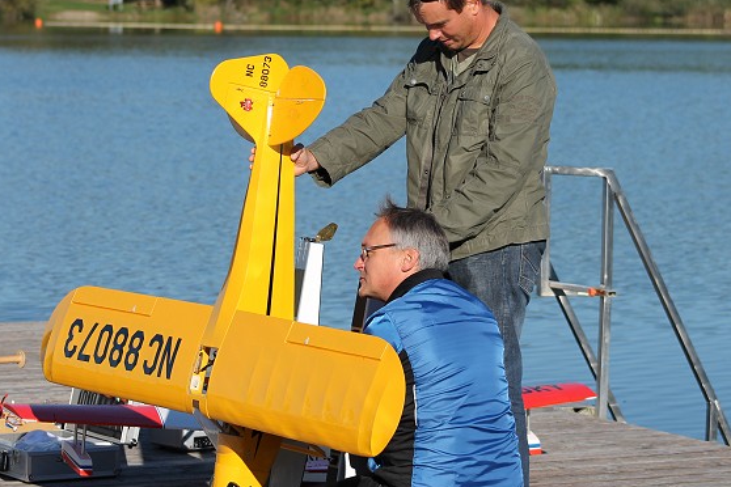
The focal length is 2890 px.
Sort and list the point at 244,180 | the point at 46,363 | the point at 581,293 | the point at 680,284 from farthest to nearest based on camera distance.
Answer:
the point at 244,180 → the point at 680,284 → the point at 581,293 → the point at 46,363

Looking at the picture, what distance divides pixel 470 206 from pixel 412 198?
44 centimetres

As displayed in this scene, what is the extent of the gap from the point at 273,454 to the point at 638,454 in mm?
3647

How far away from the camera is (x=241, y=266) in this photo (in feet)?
23.2

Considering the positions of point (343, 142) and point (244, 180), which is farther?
point (244, 180)

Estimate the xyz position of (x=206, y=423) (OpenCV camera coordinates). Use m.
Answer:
(-0.38, 0.43, 6.95)

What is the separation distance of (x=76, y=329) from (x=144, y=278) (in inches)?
662

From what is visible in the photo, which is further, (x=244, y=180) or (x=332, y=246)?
(x=244, y=180)

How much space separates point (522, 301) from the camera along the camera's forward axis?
7.71 metres

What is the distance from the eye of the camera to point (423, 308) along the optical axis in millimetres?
6388

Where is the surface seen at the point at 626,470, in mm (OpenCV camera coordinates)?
(910, 792, 10049)

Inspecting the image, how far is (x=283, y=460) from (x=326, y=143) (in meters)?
1.03

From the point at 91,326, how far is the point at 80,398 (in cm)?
286

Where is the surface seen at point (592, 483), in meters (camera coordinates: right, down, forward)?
(0.76, 0.81, 9.66)

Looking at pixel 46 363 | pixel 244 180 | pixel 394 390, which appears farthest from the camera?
pixel 244 180

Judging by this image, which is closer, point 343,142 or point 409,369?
point 409,369

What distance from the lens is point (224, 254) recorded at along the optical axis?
2621 centimetres

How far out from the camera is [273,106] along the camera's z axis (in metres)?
7.18

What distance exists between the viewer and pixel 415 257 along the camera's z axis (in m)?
6.68

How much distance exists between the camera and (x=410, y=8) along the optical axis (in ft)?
24.5

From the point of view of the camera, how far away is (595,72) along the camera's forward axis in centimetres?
7624

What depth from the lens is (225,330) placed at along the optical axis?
270 inches

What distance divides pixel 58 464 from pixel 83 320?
209cm
